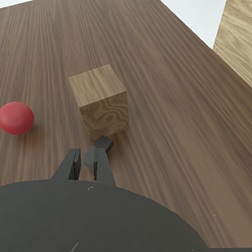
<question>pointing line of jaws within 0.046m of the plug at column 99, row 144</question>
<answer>yes</answer>
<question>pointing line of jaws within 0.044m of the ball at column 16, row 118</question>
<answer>no</answer>
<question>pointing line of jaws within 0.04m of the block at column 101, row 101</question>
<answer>yes</answer>
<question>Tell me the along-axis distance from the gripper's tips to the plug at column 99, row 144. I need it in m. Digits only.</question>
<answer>0.073</answer>
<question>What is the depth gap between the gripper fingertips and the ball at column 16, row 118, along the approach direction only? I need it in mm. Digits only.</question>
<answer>101</answer>
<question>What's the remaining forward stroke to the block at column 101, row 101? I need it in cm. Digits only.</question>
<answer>7.2</answer>
